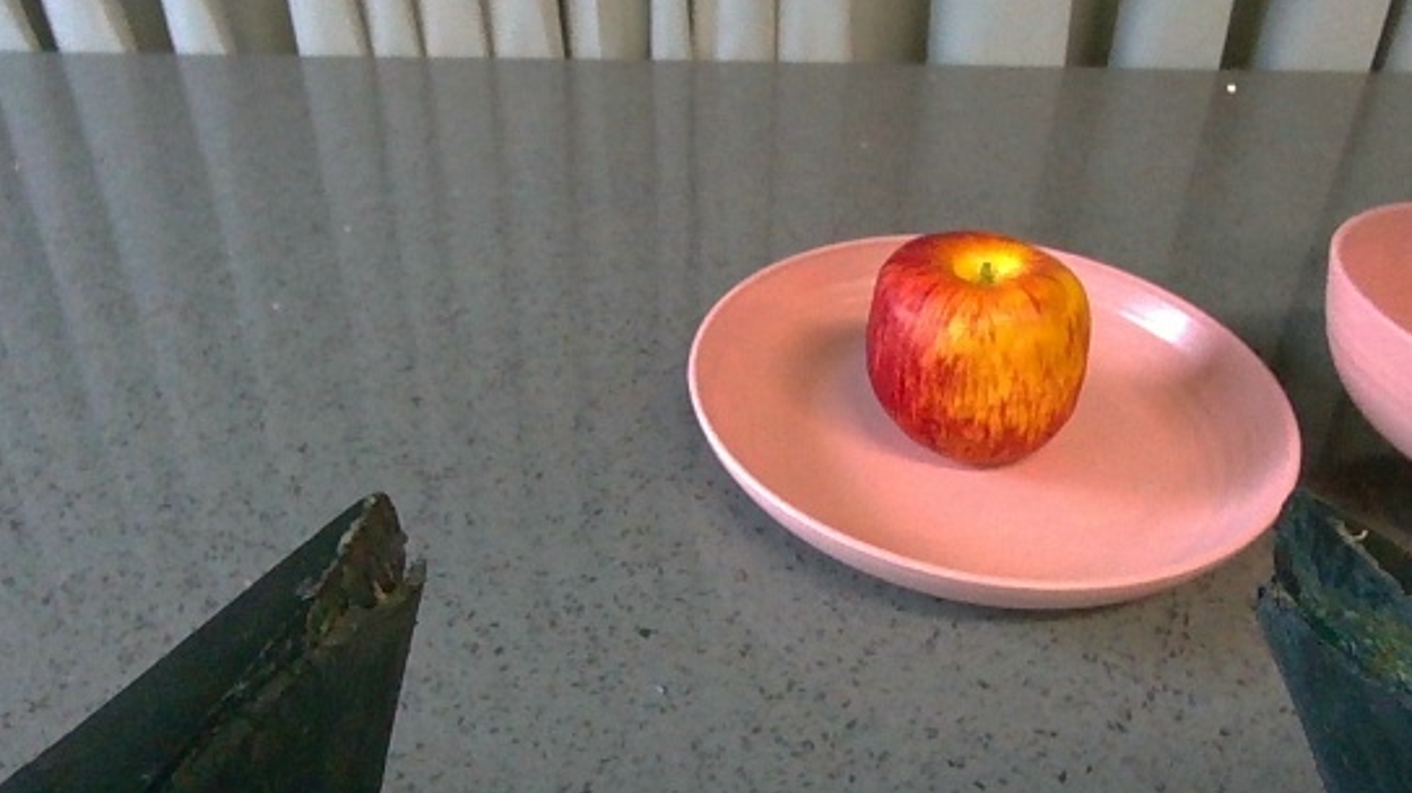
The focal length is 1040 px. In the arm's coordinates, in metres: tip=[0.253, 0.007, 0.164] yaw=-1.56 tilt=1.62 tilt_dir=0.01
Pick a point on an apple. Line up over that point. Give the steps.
Apple: pixel (981, 344)
Where the gripper would land: below the image
Gap right in the image ≈ 0.069 m
Gap up in the image ≈ 0.182 m
Image right, in the arm's axes = (cos(yaw), sin(yaw)) = (cos(-1.56), sin(-1.56)) = (0.011, -1.000)
Image up, in the arm's axes = (-sin(yaw), cos(yaw)) = (1.000, 0.011)
Move = gap right · image right + gap up · image up = 0.069 · (0.011, -1.000) + 0.182 · (1.000, 0.011) = (0.183, -0.067) m
New position = tip + move = (0.253, 0.007) + (0.183, -0.067) = (0.436, -0.060) m
Length of the move = √(0.183² + (-0.067)²) = 0.195 m
Already lined up (within 0.02 m)? 0.195 ≥ 0.02, so no
